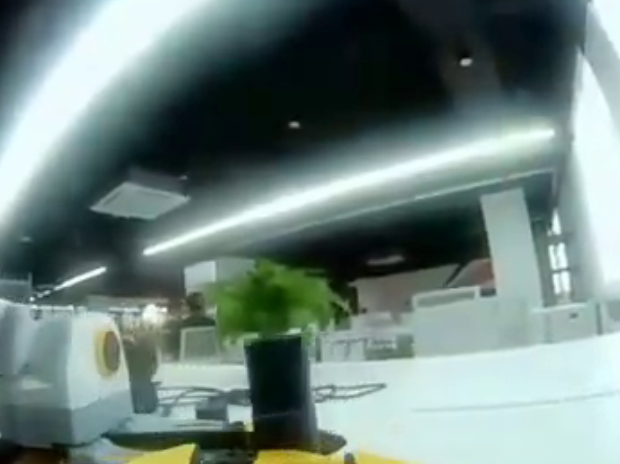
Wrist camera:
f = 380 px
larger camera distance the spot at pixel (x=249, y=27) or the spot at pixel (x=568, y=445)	The spot at pixel (x=249, y=27).
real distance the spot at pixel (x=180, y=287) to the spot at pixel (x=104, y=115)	282 cm.
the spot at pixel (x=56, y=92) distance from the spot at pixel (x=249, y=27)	142 cm.
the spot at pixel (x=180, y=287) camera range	486 cm.
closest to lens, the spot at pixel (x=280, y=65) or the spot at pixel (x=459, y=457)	The spot at pixel (x=459, y=457).
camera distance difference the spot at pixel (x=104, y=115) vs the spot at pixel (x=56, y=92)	49 cm.
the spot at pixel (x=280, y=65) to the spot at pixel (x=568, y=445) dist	266 cm.
